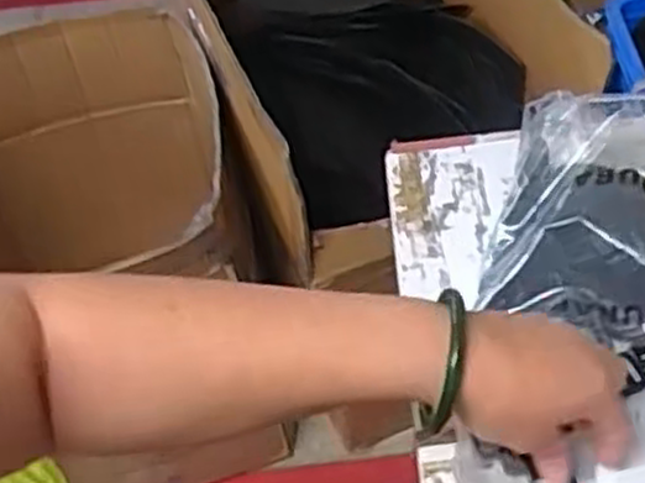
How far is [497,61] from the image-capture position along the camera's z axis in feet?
4.308

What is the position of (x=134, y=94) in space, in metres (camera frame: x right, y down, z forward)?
(-0.279, -0.220, 1.418)

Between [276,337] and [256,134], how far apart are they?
71.2cm

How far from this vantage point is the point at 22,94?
1366 millimetres

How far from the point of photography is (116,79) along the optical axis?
54.84 inches

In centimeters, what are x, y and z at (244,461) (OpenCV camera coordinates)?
(-10.5, 30.0, 131.7)

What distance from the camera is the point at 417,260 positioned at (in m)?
0.671

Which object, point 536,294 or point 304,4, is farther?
point 304,4

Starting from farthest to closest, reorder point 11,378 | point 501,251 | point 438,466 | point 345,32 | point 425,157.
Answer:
1. point 345,32
2. point 425,157
3. point 501,251
4. point 438,466
5. point 11,378

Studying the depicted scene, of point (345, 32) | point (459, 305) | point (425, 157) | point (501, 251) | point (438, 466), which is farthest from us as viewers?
point (345, 32)

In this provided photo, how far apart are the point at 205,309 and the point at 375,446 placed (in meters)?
0.975

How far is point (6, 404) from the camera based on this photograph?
1.409 feet

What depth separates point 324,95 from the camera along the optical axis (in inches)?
50.26

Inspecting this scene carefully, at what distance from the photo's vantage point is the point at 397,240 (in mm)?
685

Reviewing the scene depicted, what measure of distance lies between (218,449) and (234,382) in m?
0.867

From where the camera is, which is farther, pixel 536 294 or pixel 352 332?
pixel 536 294

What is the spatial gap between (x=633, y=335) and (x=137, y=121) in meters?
1.027

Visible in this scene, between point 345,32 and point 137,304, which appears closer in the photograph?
point 137,304

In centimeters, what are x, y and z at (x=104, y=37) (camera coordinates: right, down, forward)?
(-30.7, -28.9, 134.6)

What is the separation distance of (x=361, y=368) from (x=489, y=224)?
10.44 inches

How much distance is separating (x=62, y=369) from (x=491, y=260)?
0.327 metres

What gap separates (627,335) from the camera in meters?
0.551

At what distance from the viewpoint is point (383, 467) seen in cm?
135.3
